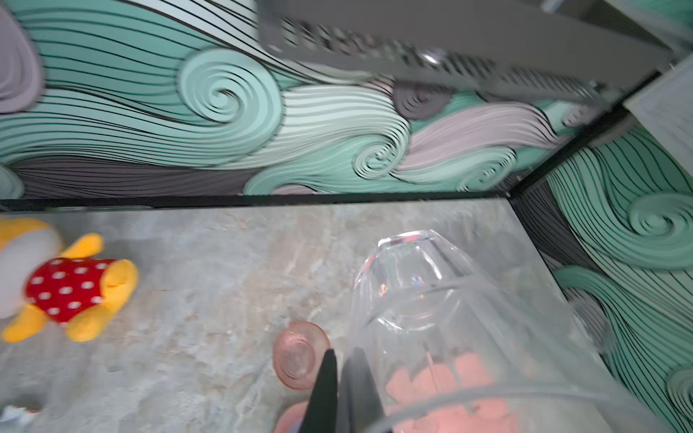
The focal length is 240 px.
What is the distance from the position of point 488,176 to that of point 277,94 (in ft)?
1.937

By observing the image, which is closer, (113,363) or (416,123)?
(113,363)

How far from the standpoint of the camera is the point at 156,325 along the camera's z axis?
353 mm

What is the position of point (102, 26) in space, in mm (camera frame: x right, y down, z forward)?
(-258, -198, 262)

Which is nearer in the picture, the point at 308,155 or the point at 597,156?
the point at 308,155

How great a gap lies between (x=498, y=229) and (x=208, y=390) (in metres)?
0.686

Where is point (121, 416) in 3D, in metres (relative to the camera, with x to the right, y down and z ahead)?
(-0.272, 0.225, 0.300)

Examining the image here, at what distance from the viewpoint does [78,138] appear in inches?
13.76

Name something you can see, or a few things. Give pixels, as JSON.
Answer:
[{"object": "clear faceted tumbler", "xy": [412, 285]}]

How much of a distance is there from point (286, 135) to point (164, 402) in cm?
40.0

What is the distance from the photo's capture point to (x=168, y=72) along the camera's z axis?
12.23 inches

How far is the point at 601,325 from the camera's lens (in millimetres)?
575

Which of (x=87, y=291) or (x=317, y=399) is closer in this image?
(x=317, y=399)

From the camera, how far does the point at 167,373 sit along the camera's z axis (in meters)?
0.331

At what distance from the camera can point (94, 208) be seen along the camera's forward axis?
0.417m

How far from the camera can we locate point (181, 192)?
0.470m

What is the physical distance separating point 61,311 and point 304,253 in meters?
0.320

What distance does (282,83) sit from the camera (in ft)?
1.156
